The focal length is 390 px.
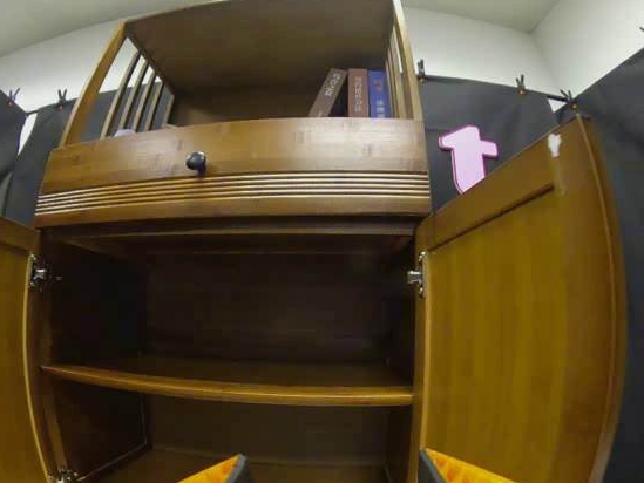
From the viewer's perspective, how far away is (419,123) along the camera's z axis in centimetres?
48.3

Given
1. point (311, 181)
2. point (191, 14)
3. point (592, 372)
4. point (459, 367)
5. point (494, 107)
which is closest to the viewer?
point (592, 372)

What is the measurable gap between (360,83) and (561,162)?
2.273ft

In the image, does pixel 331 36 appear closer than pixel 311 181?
No

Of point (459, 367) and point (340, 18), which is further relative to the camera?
point (340, 18)

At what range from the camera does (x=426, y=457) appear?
0.124m

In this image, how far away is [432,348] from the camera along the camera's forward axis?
0.382 metres

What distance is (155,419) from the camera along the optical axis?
2.514 feet

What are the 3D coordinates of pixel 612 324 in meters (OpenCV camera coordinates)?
(0.136, 0.039, 0.133)

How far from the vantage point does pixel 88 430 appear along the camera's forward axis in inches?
20.35

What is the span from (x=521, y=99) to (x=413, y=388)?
1309 mm

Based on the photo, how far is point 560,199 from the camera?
7.13 inches

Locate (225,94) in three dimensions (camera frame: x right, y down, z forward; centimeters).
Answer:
(-27.6, -49.0, 99.5)

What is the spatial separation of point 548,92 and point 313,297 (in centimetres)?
135.6

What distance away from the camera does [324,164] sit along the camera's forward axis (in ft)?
1.522

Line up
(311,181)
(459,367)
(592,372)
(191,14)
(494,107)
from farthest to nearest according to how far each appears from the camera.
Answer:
(494,107)
(191,14)
(311,181)
(459,367)
(592,372)

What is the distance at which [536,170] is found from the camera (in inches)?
8.04

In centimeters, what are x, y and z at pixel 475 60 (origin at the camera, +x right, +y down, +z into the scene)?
(95.5, -133.9, 200.5)

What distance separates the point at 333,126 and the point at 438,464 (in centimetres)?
45.9

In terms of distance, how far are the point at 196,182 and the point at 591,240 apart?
43.7cm

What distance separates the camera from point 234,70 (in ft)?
2.957

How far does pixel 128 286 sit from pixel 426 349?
65.7 centimetres
